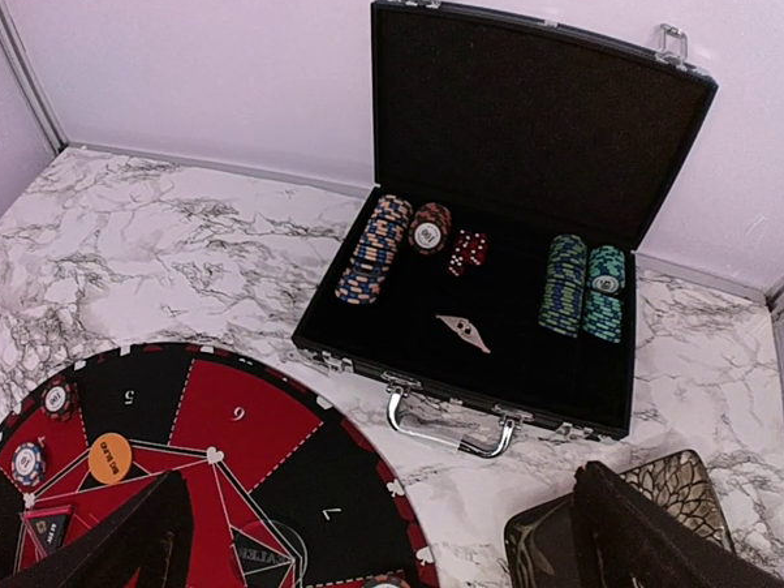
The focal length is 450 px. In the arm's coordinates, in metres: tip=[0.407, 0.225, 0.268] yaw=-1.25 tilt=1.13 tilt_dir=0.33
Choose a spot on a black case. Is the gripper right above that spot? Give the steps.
Black case: at (543, 128)
Spot straight below the gripper: (390, 555)
Offset right in the picture ~ 0.149 m
Offset up in the picture ~ 0.316 m
Picture right, in the arm's axes = (cos(yaw), sin(yaw)) = (cos(-1.25), sin(-1.25)) = (0.315, -0.949)
Picture up, in the arm's axes = (-sin(yaw), cos(yaw)) = (0.949, 0.315)
Move = offset right * picture right + offset up * picture up = 0.149 * (0.315, -0.949) + 0.316 * (0.949, 0.315) = (0.347, -0.042) m
Target = tip + move = (0.407, 0.225) + (0.347, -0.042) = (0.754, 0.183) m
Distance to move = sqrt(0.347**2 + (-0.042)**2) = 0.350 m
Lined up (within 0.02 m)? 0.350 >= 0.02, so no
